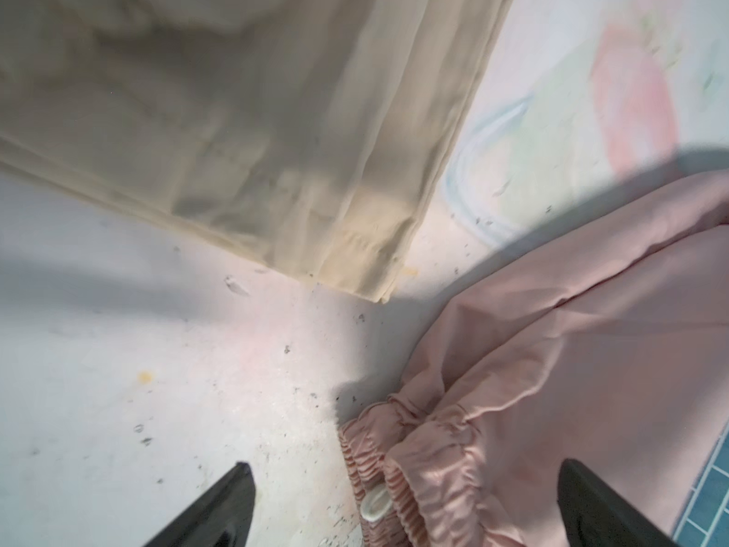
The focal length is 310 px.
The pink waistband at (405, 473): still ahead of the fingertips after they advance 4 centimeters in the direction they face?
Nope.
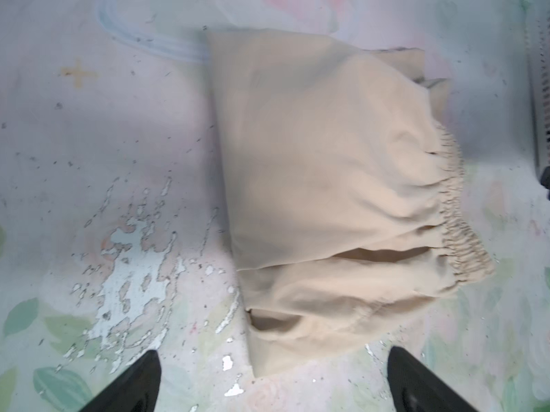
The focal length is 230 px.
The small yellowish cross at (78, 73): still ahead of the fingertips after they advance 20 centimeters in the direction they face?
Nope.
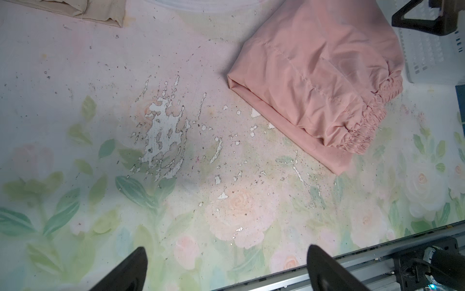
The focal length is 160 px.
The pink shorts at (314, 83): still ahead of the fingertips after they advance 50 centimeters in the direction they face?
Nope.
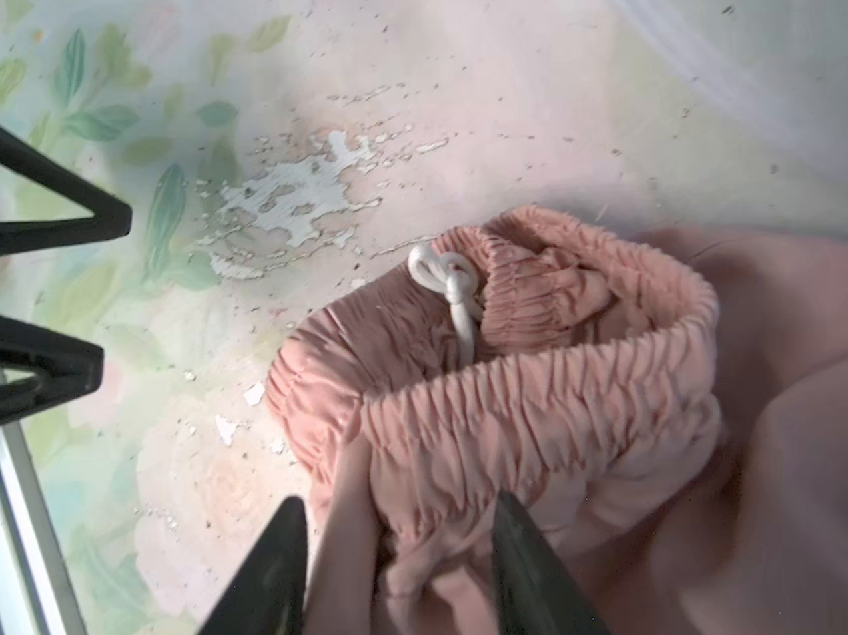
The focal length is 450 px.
The pink shorts at (570, 395): still ahead of the fingertips after they advance 1 centimeter in the direction they face?
Yep.
